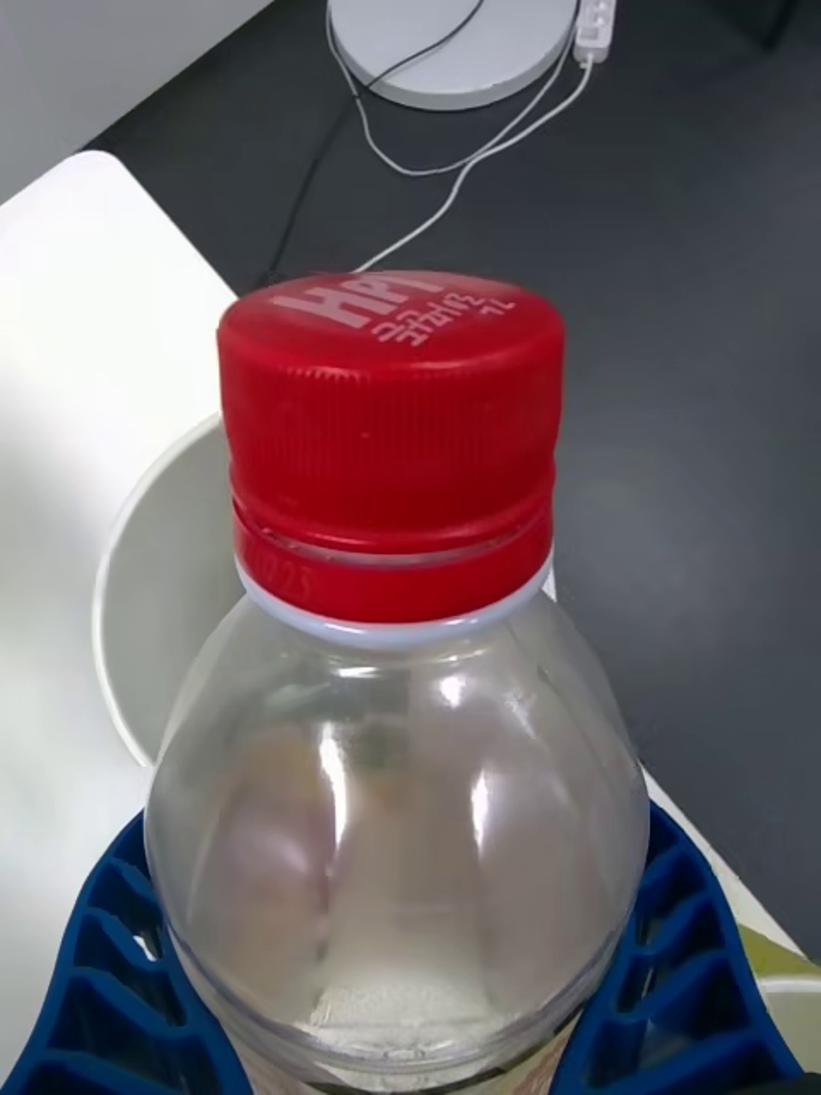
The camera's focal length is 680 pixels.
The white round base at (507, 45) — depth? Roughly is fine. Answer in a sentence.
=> The distance between the lens and the white round base at (507, 45) is 145 cm.
